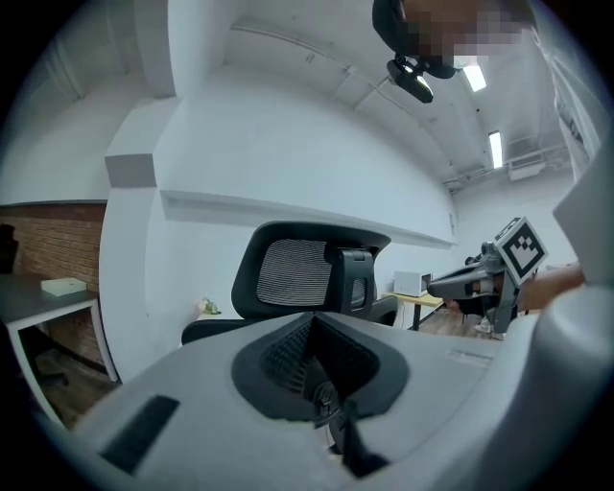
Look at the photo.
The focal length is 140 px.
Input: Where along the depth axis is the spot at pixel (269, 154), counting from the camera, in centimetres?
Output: 99.8
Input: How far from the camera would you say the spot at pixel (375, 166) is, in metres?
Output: 1.505
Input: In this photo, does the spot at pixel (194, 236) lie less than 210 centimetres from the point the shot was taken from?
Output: yes
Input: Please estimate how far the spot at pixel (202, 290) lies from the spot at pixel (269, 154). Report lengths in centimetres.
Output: 111.8
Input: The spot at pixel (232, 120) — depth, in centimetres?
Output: 87.4
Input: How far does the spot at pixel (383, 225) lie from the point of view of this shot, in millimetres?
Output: 1458
